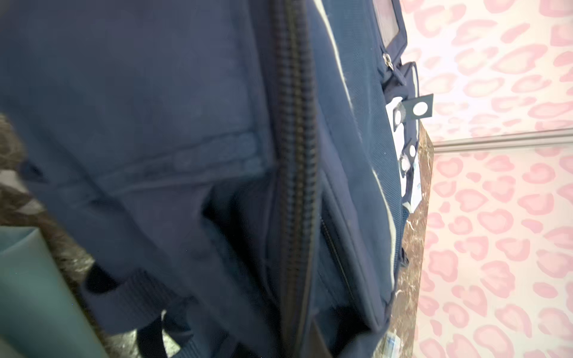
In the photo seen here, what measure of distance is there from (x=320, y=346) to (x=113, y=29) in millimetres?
100

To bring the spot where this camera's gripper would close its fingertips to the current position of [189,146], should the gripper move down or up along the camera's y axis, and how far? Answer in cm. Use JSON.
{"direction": "up", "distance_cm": 5.9}

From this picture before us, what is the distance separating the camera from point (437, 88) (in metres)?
0.535

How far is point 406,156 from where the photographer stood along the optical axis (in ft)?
0.959

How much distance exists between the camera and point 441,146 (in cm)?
72.8

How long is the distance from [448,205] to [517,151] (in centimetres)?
23.4

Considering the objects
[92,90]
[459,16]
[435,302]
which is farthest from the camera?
[435,302]

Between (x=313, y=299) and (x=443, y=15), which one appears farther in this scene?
(x=443, y=15)

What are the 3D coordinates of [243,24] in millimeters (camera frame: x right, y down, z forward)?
(-9, -38, 52)

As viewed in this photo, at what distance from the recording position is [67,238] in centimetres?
11.6

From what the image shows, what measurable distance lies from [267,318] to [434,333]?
819 mm

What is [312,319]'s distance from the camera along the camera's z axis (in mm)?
64

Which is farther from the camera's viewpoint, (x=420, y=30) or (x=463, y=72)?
(x=463, y=72)

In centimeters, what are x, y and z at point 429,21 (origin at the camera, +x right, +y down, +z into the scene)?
(29.8, -29.3, 39.8)

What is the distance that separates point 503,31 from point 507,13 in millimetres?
34

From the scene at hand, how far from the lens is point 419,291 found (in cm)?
66.3

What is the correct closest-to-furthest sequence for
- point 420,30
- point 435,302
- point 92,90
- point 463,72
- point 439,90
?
point 92,90
point 420,30
point 463,72
point 439,90
point 435,302

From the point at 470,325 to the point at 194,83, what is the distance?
864mm

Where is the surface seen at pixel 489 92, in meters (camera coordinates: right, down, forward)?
(0.531, -0.204, 0.505)

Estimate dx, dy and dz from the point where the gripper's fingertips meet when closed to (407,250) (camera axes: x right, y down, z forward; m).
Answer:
(0.344, 0.131, 0.442)

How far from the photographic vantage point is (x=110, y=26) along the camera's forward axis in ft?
0.173

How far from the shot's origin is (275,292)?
0.073 meters

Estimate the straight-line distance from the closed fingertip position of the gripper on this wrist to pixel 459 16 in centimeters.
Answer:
55.8

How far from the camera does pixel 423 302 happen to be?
64.6cm

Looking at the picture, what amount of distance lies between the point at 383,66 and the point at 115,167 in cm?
26.1

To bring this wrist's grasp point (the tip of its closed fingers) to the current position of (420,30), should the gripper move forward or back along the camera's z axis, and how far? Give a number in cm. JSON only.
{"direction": "forward", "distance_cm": 32.2}

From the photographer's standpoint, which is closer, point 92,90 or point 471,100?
point 92,90
